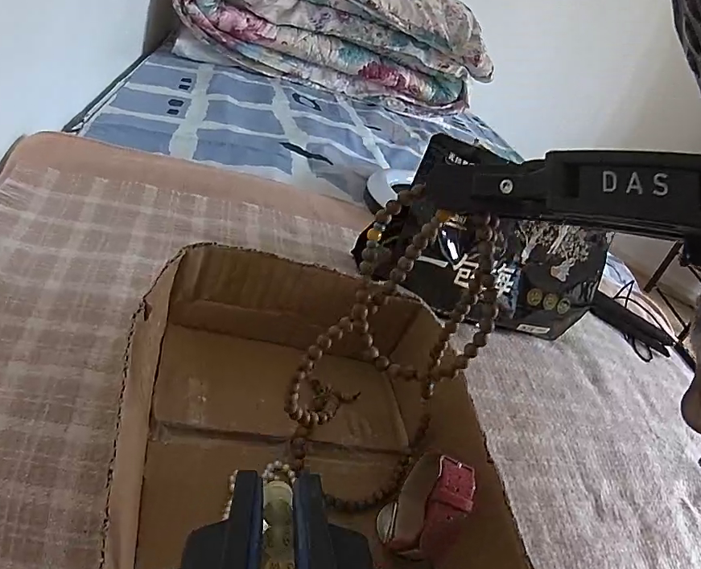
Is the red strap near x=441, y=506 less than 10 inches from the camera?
yes

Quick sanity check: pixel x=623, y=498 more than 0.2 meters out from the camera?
yes

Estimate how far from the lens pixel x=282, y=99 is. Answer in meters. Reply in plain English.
Pixel x=282, y=99 appears at a camera distance of 0.892 meters.

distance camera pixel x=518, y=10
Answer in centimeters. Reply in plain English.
Relative to the camera, pixel x=518, y=10 sits at a depth of 146.1 centimeters.

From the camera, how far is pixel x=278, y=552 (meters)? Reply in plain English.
Pixel x=278, y=552 appears at a camera distance of 0.103 meters.

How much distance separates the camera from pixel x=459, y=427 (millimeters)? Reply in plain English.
Pixel x=459, y=427 lies at roughly 260 millimeters from the camera.

